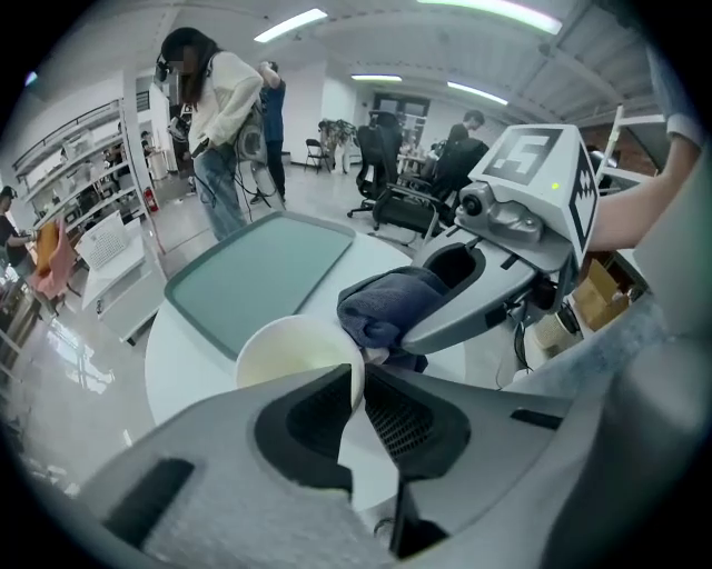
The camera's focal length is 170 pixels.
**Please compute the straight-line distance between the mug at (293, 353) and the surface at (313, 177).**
Roughly 355.3 cm.

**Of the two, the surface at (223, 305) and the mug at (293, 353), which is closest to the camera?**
The mug at (293, 353).

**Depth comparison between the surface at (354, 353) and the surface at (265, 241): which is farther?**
The surface at (265, 241).

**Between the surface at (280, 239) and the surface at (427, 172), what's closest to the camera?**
The surface at (280, 239).

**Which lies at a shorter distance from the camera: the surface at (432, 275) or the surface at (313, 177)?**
The surface at (432, 275).

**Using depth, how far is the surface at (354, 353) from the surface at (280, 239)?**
Roughly 31.3 cm.

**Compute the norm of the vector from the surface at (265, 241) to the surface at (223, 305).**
Roughly 16.9 cm.

